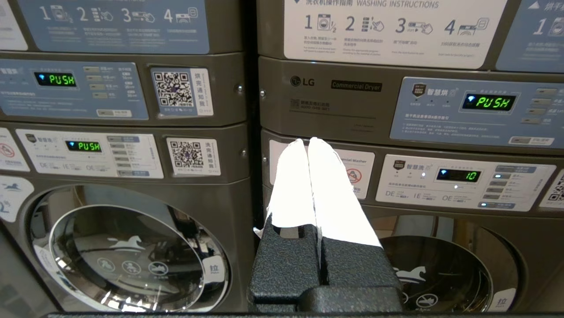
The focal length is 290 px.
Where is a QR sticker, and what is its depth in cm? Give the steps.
Location: (173, 85)
Edge pixels: (156, 89), (191, 89)
Size in the image = 191 - 156 = 35 px
Actual size ~ 6.4 cm
Depth = focal length * actual size / size in the image = 290 * 6.4 / 35 = 53.0 cm
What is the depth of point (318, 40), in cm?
41.9
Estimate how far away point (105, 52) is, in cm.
47.2
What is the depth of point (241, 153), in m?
0.591
